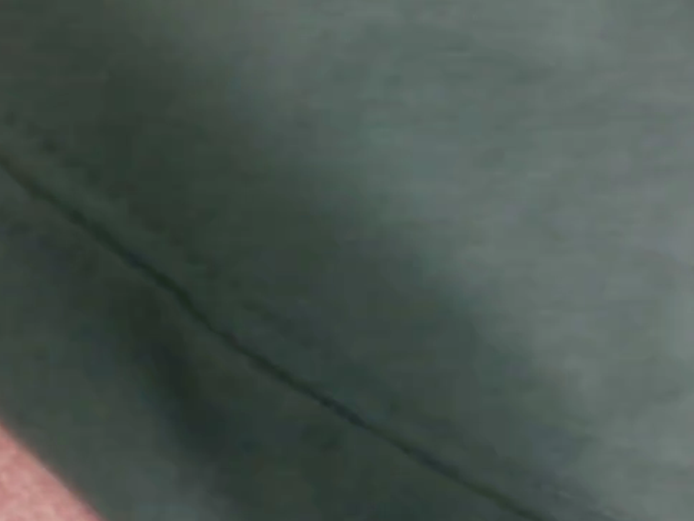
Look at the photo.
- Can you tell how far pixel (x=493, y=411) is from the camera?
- approximately 6.1 inches
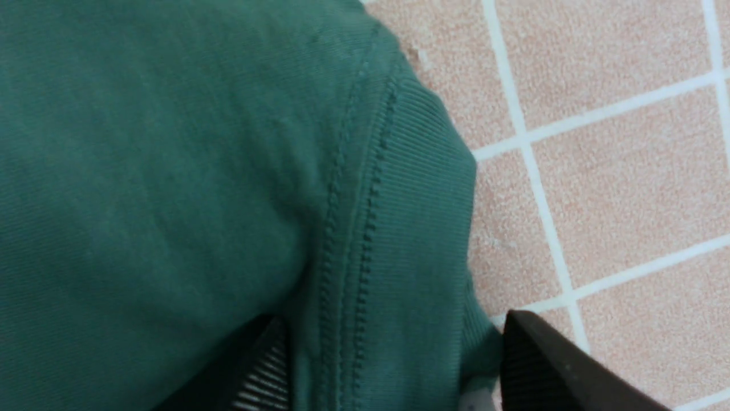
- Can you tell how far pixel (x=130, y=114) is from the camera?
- approximately 4.0 inches
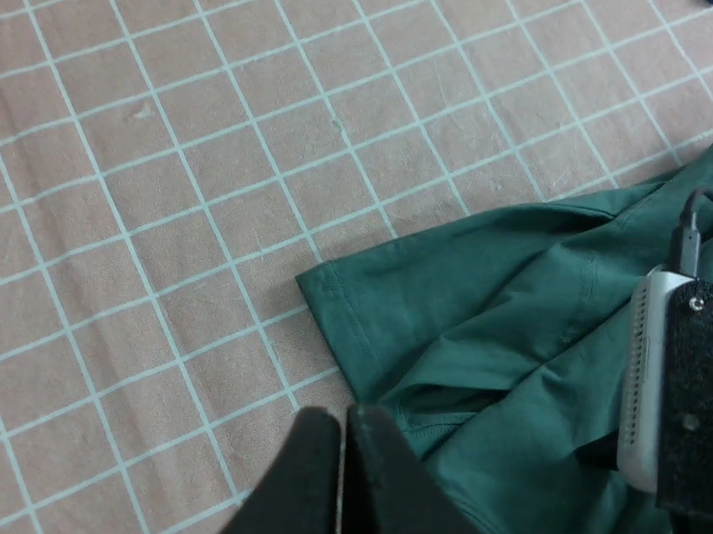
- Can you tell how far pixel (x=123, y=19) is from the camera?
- approximately 18.8 inches
